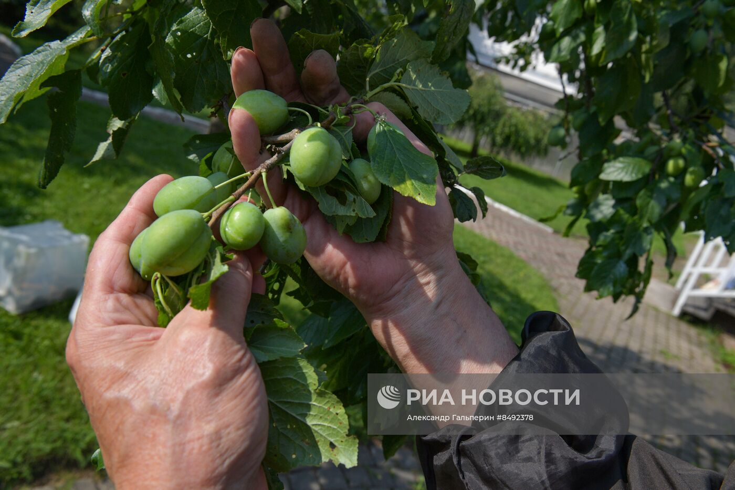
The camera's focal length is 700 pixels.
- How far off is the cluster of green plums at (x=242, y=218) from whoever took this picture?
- about 34.0 centimeters
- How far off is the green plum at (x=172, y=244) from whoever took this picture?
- about 31.8 centimeters
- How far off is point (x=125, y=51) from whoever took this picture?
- about 40.4 centimeters
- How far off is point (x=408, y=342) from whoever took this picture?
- about 44.2 centimeters
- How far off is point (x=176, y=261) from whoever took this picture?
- about 32.5 centimeters
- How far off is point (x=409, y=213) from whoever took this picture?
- about 42.3 centimeters
